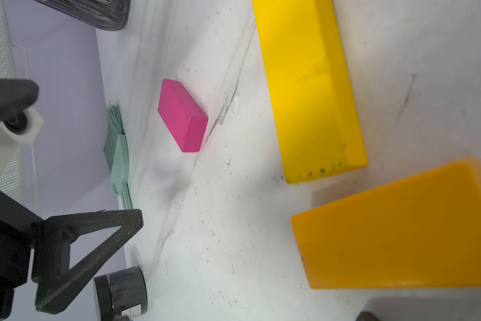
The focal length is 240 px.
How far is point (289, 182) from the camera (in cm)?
10.4
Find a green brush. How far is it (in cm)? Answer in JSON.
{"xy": [116, 151], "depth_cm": 39.8}
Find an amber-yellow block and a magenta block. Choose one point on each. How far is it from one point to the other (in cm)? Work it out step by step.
Amber-yellow block: at (312, 100), depth ≈ 9.1 cm
Magenta block: at (185, 119), depth ≈ 17.5 cm
Offset in the image plane ≈ 6.9 cm
Depth offset = 17.5 − 9.1 = 8.4 cm
Straight-line distance = √(offset in the image plane² + depth offset²) = √(6.9² + 8.4²) = 10.9 cm
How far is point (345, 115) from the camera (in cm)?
8.6
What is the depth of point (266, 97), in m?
0.130
